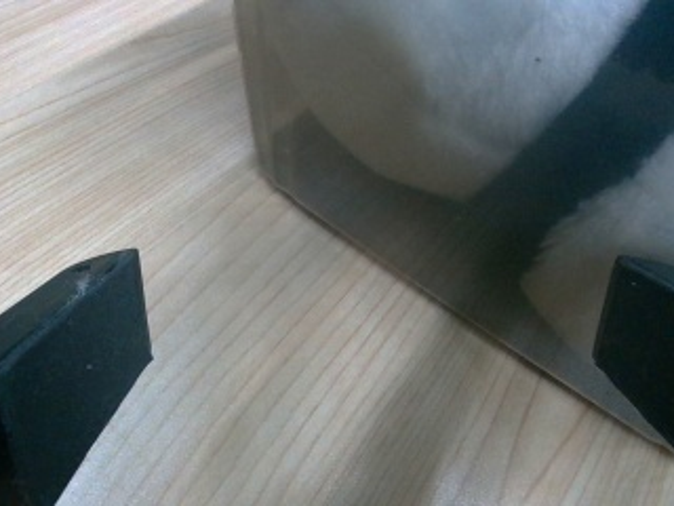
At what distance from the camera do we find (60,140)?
0.173 meters

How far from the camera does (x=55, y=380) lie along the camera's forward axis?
65 millimetres

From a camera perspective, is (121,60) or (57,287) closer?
(57,287)

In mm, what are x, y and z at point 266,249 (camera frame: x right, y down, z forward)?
(-25, -1, 158)

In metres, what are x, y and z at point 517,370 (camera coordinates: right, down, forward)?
(0.057, 0.037, 0.146)

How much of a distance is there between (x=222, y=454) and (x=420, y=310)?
75mm

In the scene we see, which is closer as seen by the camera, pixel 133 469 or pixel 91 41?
pixel 133 469

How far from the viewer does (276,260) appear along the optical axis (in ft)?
0.513

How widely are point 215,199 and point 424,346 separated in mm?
90

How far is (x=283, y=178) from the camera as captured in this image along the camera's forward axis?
0.523ft

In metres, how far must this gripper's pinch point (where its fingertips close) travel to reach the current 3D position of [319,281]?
0.043

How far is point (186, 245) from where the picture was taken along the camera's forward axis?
0.508ft

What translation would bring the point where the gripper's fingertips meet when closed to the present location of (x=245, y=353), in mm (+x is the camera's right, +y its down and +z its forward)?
(-35, 23, 24)

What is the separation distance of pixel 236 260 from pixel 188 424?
54mm

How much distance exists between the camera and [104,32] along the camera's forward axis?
0.211m

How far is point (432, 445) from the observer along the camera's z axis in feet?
0.428

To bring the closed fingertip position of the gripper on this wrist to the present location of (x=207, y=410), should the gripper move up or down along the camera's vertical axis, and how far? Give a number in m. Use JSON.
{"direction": "down", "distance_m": 0.037}

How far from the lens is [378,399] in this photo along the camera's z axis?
0.135 metres

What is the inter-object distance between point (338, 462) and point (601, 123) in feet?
0.338

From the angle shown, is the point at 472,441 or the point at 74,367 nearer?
the point at 74,367

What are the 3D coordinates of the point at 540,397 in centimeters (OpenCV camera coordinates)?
(6.3, 4.5, 14.2)

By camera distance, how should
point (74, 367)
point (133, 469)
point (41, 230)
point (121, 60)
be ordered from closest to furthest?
point (74, 367) → point (133, 469) → point (41, 230) → point (121, 60)

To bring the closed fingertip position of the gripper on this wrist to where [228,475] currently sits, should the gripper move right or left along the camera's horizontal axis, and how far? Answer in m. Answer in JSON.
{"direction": "left", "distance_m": 0.036}

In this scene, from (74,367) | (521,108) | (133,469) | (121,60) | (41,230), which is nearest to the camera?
(74,367)

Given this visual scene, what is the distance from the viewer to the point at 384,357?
0.143 m

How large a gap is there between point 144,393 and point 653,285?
123 millimetres

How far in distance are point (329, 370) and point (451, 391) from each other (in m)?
0.038
